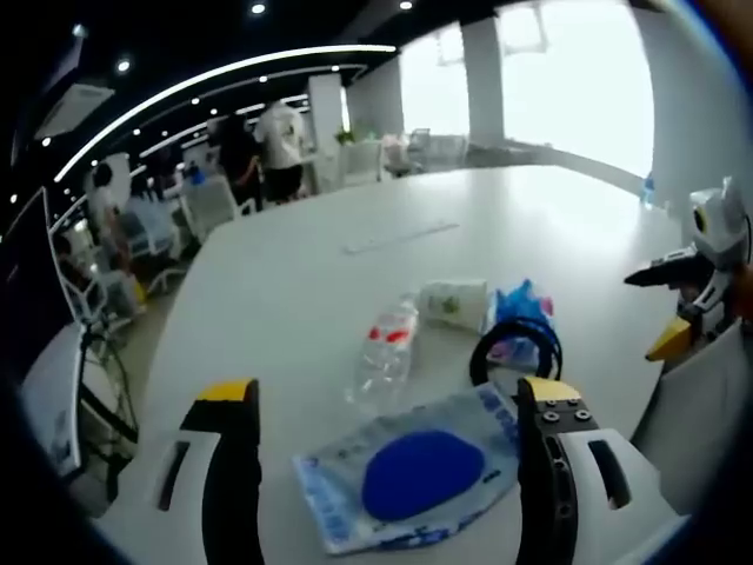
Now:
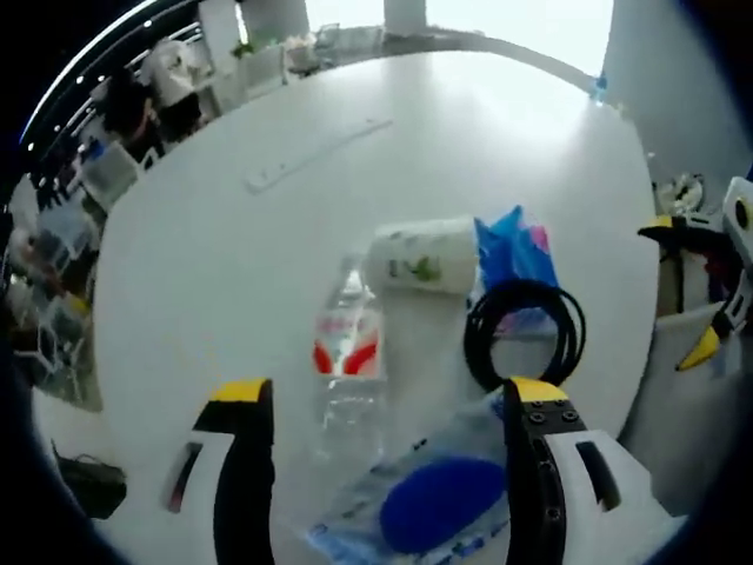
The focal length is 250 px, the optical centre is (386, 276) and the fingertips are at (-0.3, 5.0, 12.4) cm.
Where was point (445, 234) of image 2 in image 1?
[467, 285]
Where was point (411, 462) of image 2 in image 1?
[409, 421]
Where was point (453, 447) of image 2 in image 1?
[445, 422]
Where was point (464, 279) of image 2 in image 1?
[475, 316]
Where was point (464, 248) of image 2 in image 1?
[476, 293]
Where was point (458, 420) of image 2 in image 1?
[452, 399]
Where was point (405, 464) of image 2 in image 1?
[404, 422]
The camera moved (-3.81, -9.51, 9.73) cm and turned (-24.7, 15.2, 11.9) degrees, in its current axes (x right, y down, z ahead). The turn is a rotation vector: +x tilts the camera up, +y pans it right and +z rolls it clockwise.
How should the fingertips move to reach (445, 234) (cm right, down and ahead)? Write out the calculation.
In image 1: (467, 285)
Lens distortion: small
With the camera's turn undone = (467, 285) rotated by (24.7, -15.2, -11.9) degrees = (390, 163)
Shift in y = 163 - 234 = -71 px
Pixels from centre = 163 - 276 = -113 px
Depth = (focal length * move down - pixels from centre * move ahead) / shift = (250 * (-9.51) - (-113) * 9.73) / (-71) = (-2377.5 - (-1099.49)) / (-71) = -1278.01 / (-71) = 18.0 cm
Right of the camera: about 4.4 cm
Down from the camera: about -3.0 cm
Offset = (right, down, depth) - fingertips = (4.4, -3.0, 18.0) - (-0.3, 5.0, 12.4) = (4.7, -8.0, 5.6) cm
Would closing now pinch that exact spot? no
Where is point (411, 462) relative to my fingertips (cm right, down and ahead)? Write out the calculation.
In image 1: (409, 421)
Lens distortion: too large to triangulate
Estimated depth: about 14.0 cm
Right of the camera: about 1.7 cm
Down from the camera: about 13.1 cm
Offset = (right, down, depth) - fingertips = (1.7, 13.1, 14.0) - (-0.3, 5.0, 12.4) = (2.0, 8.1, 1.6) cm
Would closing now pinch that exact spot? no
